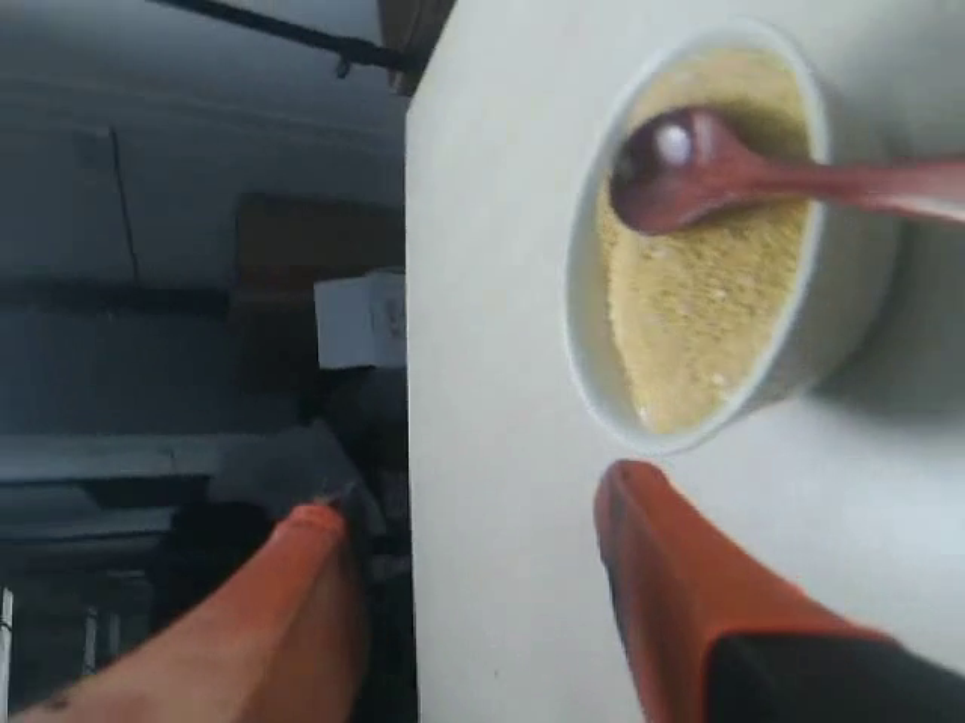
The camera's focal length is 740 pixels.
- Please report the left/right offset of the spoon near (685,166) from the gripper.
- 6 cm right.
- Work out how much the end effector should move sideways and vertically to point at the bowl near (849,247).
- 9 cm right / 3 cm up.
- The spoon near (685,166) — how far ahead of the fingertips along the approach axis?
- Approx. 11 cm.
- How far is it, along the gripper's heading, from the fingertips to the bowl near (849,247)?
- Approx. 7 cm.
